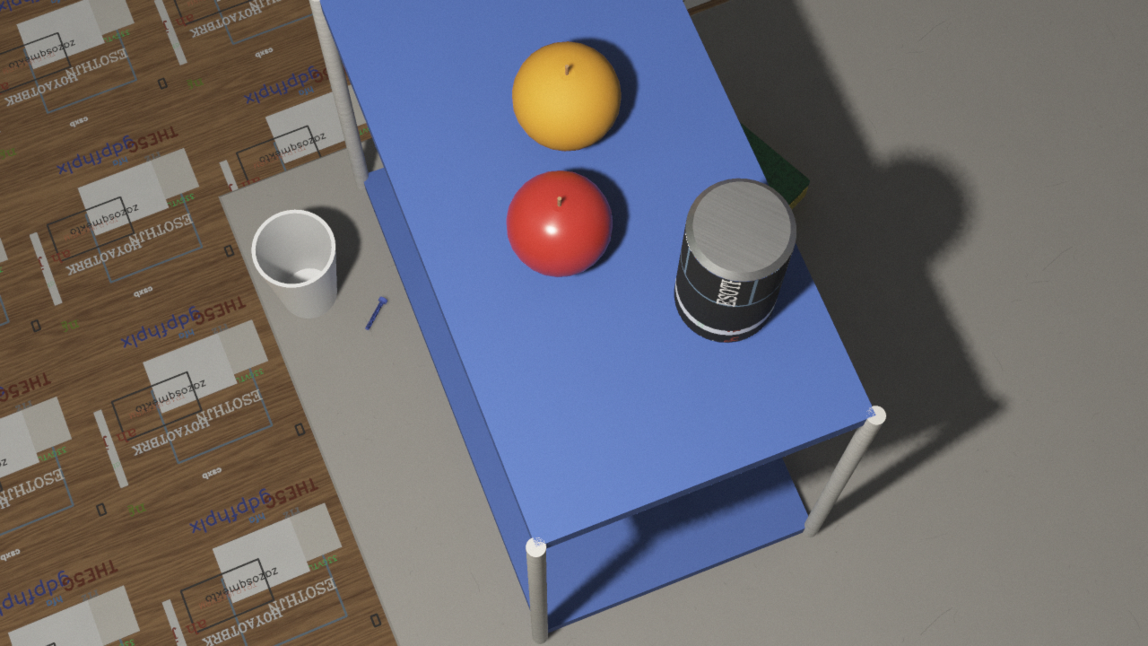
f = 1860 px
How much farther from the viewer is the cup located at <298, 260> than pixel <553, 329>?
0.34 metres
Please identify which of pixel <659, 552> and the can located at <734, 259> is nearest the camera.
the can located at <734, 259>
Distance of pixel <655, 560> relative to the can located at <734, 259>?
0.44 metres
